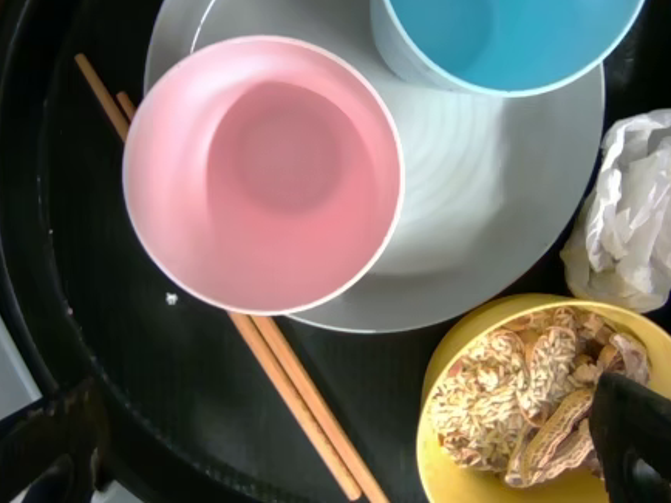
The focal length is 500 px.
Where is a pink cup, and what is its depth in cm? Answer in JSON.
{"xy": [263, 157], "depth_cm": 21.6}
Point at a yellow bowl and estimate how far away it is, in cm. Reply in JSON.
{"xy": [459, 479], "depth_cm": 23.5}
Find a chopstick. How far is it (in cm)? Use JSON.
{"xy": [260, 331], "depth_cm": 23.5}
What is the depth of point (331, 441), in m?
0.247
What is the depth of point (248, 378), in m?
0.241
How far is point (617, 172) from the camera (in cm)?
19.2
